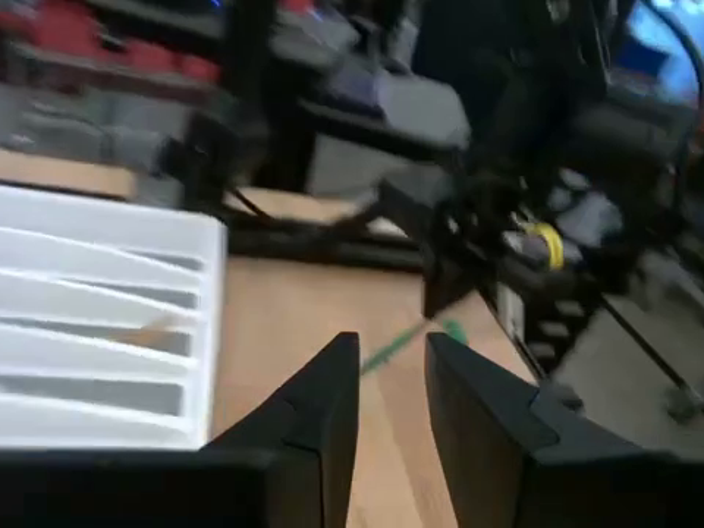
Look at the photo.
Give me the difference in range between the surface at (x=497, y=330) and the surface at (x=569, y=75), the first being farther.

Roughly 26.2 centimeters.

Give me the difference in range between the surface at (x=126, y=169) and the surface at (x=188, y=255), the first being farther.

Roughly 15.4 centimeters.

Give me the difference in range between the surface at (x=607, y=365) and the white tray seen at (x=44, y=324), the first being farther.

Roughly 166.3 centimeters.

